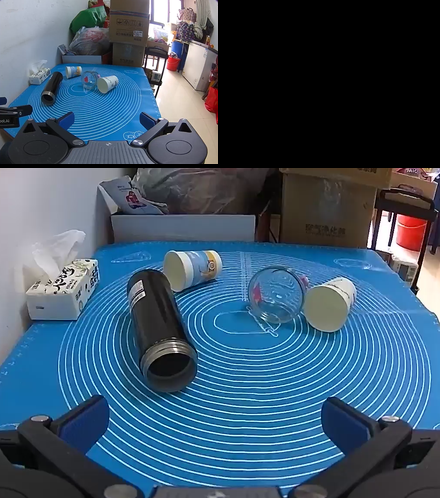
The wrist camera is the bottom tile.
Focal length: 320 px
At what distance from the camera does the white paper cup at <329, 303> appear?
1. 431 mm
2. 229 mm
1.
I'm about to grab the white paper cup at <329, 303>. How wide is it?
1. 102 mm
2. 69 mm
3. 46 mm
2.
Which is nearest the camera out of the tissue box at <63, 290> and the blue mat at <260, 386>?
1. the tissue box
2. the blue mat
2.
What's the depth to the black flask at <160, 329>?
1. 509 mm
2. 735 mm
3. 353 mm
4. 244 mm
3.
